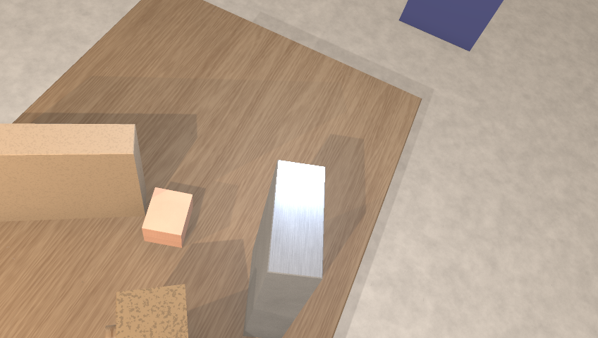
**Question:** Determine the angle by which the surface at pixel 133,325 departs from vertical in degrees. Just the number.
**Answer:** 90

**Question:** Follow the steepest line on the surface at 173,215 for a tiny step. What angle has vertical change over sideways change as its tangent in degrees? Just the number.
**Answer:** 0

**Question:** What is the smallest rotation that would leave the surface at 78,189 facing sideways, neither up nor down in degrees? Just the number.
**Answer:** 0

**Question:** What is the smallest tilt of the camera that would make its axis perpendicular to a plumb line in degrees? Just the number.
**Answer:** 56

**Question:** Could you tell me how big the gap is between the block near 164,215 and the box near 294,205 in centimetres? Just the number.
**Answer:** 9.0

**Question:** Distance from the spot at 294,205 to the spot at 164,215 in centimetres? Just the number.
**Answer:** 23.8

